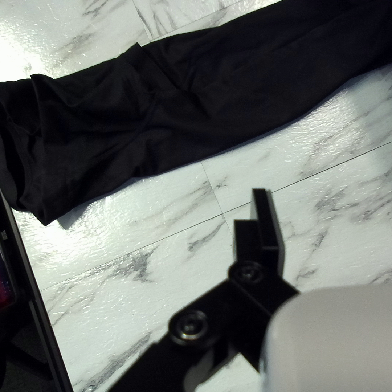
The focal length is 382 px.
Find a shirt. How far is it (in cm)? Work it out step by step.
Position in the image: (183, 102)
Edges: (199, 30), (232, 146)
Size in the image = √((232 - 199)² + (146 - 30)²) = 121 px
True size ≈ 19.6 cm
Distance from the camera = focal length × true size / size in the image = 382 × 19.6 / 121 = 61.9 cm
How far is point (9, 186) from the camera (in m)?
0.584
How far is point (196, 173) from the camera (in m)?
0.591
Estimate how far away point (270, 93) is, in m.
0.583
